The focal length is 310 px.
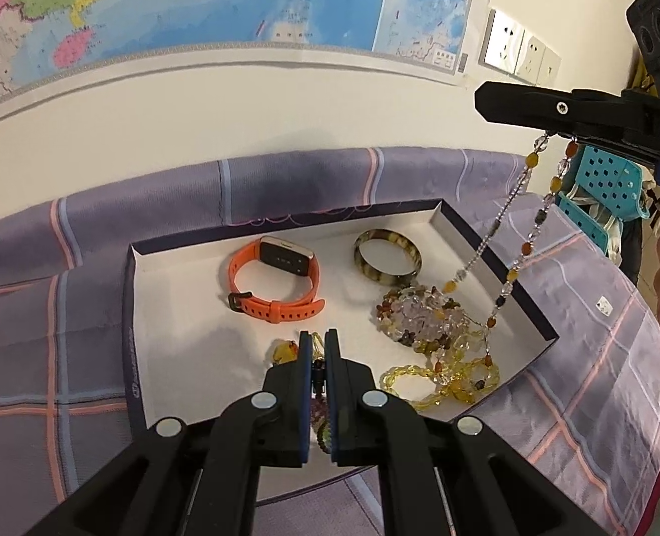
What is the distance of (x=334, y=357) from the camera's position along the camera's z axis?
104mm

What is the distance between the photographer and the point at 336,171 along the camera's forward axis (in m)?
0.316

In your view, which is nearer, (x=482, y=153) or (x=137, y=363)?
(x=137, y=363)

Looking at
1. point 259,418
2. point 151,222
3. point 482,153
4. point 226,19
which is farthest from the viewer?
point 482,153

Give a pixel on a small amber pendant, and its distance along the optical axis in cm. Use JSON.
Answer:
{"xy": [285, 352], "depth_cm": 18.3}

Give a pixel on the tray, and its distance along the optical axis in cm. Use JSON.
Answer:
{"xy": [154, 333], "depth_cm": 17.9}

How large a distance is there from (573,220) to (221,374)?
96.7 centimetres

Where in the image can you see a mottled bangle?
[387,258]

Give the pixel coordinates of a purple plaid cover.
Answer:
(14, 338)

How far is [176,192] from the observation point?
0.812ft

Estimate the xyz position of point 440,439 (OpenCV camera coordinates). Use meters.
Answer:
(0.031, 0.047, 0.071)

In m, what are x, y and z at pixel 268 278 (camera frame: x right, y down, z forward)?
(-0.047, 0.008, 0.231)

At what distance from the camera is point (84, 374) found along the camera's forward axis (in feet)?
0.480

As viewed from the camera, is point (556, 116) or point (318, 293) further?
point (318, 293)

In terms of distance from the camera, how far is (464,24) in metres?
0.260

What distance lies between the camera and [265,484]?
0.133m

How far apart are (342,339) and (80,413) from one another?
0.187m

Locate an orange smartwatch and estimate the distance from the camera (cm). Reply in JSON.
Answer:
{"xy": [275, 279], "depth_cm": 23.2}

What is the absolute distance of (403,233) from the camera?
29.7 cm

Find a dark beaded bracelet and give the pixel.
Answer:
(320,408)

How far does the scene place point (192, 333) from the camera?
18.7 cm

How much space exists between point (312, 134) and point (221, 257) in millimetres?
162

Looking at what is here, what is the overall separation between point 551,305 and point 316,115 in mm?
320
